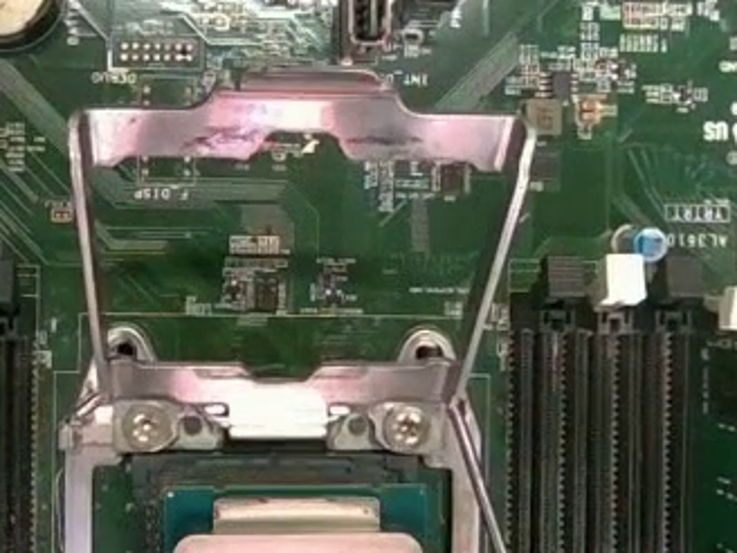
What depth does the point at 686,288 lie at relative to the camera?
0.16m

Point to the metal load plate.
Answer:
[295, 136]

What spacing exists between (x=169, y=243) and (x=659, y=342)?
0.09m

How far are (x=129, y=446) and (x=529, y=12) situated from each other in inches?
4.31

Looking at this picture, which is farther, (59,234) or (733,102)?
(733,102)

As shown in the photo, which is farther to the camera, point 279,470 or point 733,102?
point 733,102

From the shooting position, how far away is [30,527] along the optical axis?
0.16 m

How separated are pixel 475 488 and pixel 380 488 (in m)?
0.02

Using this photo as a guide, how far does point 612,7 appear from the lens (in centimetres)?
17.5

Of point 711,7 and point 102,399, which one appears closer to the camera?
point 102,399

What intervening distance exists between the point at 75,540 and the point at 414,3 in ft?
0.38

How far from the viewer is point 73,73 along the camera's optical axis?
0.16 meters

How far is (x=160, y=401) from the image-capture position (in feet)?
0.51

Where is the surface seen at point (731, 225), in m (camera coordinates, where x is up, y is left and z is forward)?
(0.010, -0.069, 0.179)

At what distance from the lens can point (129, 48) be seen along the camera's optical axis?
6.27 inches

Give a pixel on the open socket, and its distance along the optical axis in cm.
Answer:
[133, 506], 15.8 cm

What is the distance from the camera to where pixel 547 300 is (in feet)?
0.52

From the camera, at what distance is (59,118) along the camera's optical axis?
0.15m

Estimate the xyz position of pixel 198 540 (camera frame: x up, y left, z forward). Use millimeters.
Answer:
(-43, 28, 144)
